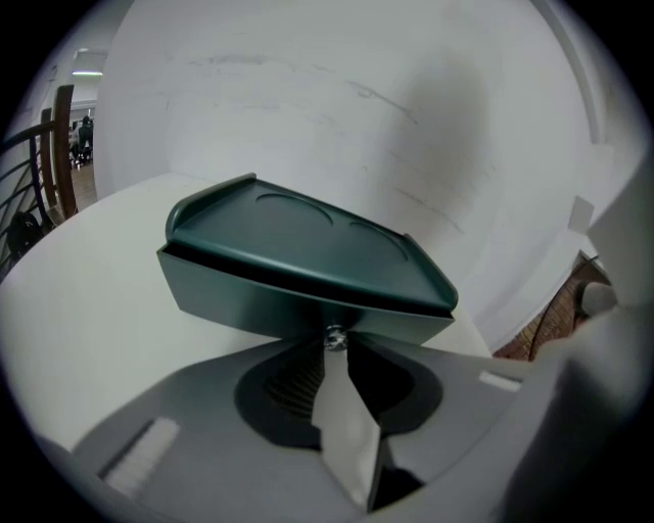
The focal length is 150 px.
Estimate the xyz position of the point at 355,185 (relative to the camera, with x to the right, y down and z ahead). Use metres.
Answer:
(0.057, -0.161, 0.308)

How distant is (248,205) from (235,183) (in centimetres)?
2.8

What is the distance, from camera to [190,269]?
83 millimetres

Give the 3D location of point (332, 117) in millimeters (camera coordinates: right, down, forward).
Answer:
(8, -269, 229)

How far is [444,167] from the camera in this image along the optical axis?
0.897 feet

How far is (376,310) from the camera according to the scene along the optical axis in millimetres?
103

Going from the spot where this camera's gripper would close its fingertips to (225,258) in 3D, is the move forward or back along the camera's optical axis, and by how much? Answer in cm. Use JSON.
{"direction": "back", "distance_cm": 3.0}

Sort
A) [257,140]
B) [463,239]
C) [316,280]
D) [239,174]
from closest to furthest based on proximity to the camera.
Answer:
[316,280] → [257,140] → [239,174] → [463,239]

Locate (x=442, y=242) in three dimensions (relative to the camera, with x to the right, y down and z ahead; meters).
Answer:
(0.337, -0.053, 0.392)

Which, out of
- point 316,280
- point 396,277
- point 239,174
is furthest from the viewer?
point 239,174

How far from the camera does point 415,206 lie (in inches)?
13.15

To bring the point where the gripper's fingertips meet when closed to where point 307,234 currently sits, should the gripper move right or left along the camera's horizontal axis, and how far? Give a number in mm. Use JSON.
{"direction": "left", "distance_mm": 26}

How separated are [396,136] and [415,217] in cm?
19.2

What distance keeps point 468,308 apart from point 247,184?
0.993m

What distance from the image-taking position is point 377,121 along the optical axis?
0.230 meters

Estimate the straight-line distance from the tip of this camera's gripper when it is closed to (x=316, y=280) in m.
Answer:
0.044

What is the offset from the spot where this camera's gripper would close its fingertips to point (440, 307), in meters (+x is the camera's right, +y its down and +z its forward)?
(0.102, -0.007, 0.017)

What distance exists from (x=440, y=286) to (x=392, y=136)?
0.973 ft

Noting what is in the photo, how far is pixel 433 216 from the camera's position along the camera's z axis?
0.346 m

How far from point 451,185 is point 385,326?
39.3 centimetres

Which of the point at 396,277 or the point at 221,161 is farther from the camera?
the point at 221,161

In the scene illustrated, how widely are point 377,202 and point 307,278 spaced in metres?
0.298

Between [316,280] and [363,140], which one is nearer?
[316,280]

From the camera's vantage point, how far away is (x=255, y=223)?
11.6cm

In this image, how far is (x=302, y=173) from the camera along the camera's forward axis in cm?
29.1

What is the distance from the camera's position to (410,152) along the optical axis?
0.862ft

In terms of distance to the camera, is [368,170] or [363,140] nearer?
[363,140]
